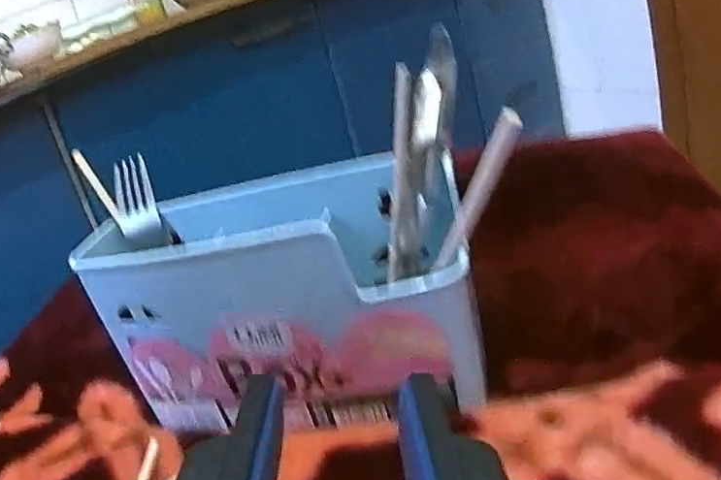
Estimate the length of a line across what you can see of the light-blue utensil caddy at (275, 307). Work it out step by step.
Real span ≈ 12.8 cm
Opposite edges: (257, 182), (294, 429)
Span in pixels = √((294 − 257)² + (429 − 182)²) = 250 px
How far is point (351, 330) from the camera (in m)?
0.257
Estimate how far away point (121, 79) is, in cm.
74.5
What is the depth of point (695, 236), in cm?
31.1
